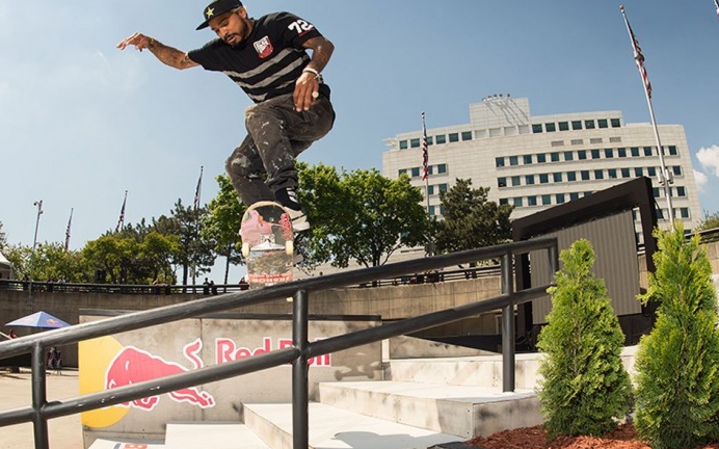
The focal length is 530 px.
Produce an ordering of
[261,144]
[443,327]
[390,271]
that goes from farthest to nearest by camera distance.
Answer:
[443,327]
[261,144]
[390,271]

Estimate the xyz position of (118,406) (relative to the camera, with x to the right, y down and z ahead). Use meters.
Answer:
(-2.51, 1.90, 5.56)

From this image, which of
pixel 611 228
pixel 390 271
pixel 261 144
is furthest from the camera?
pixel 611 228

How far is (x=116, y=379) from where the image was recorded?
565cm

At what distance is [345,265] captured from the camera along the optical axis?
46.9 meters

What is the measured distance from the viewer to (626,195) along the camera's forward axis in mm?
7009

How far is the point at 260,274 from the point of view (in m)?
3.95

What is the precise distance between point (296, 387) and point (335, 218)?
42101 millimetres

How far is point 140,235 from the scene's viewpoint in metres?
77.2

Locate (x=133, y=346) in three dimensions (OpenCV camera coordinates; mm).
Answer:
(-2418, 1305, 5701)

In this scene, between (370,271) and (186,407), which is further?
(186,407)

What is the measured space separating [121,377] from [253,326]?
146 centimetres

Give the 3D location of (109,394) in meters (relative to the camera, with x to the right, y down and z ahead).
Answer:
(-1.06, 0.72, 2.27)

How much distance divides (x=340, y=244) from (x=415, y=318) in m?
42.6

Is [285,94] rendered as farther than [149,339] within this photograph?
No

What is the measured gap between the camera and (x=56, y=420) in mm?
8693

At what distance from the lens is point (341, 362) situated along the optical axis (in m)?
5.81

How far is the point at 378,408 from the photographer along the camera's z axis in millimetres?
3803

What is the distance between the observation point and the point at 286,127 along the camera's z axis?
12.5 feet

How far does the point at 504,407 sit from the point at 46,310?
3548cm

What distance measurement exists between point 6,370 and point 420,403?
965 inches

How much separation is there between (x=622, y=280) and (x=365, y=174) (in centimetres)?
3965

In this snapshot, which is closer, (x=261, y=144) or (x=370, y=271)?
(x=370, y=271)
